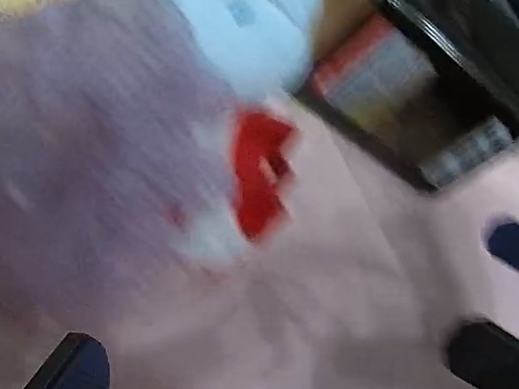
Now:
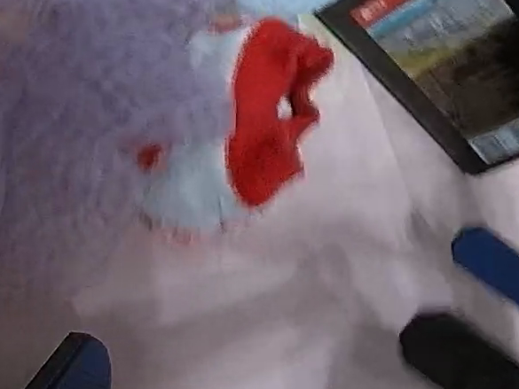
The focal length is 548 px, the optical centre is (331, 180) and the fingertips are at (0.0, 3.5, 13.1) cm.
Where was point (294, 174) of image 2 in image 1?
[284, 218]
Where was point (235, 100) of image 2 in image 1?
[232, 168]
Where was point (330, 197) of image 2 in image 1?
[313, 233]
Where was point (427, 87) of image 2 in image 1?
[377, 131]
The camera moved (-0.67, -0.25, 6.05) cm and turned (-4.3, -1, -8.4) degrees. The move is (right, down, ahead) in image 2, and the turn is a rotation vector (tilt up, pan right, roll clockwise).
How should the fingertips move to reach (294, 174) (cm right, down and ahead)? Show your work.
In image 1: (284, 218)
Lens distortion: small
Corrected for the turn = (284, 218) rotated by (4.3, 1, 8.4) degrees = (292, 170)
Parallax in y = 170 - 174 = -4 px, too small to triangulate
Depth ≈ 15.6 cm
Right of the camera = (x - centre x) * depth / focal length = (294 - 331) * 15.6 / 548 = -1.1 cm
Down from the camera = (y - centre y) * depth / focal length = (174 - 180) * 15.6 / 548 = -0.2 cm
Offset = (right, down, depth) - fingertips = (-1.1, -0.2, 15.6) - (0.0, 3.5, 13.1) = (-1.1, -3.7, 2.5) cm
Is that point where the fingertips would close? no
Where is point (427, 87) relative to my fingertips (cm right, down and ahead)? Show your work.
In image 1: (377, 131)
Lens distortion: too large to triangulate
Depth ≈ 25.2 cm
Right of the camera ≈ 4.5 cm
Down from the camera ≈ -4.4 cm
Offset = (right, down, depth) - fingertips = (4.5, -4.4, 25.2) - (0.0, 3.5, 13.1) = (4.5, -7.9, 12.1) cm
Is that point where the fingertips would close? no
